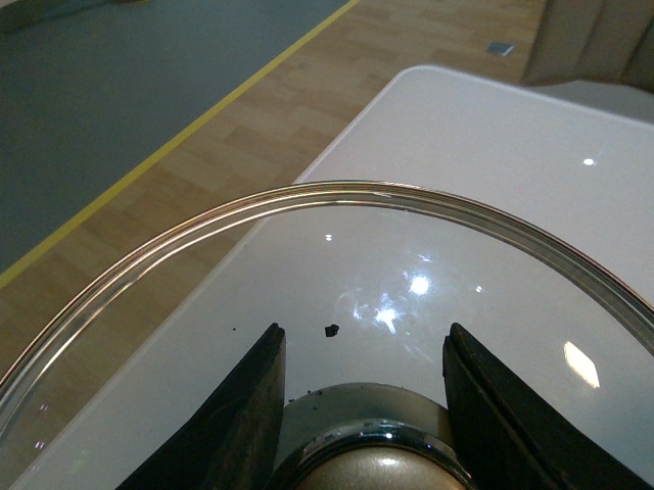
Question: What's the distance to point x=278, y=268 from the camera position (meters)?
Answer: About 0.403 meters

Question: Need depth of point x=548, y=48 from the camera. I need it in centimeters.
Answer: About 101.7 centimeters

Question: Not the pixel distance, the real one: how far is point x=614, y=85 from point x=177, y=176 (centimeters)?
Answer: About 143.0 centimeters

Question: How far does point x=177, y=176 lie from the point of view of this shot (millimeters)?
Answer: About 1563 millimeters

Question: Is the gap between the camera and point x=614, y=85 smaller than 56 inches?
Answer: Yes

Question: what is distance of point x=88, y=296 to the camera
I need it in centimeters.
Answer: About 14.3 centimeters

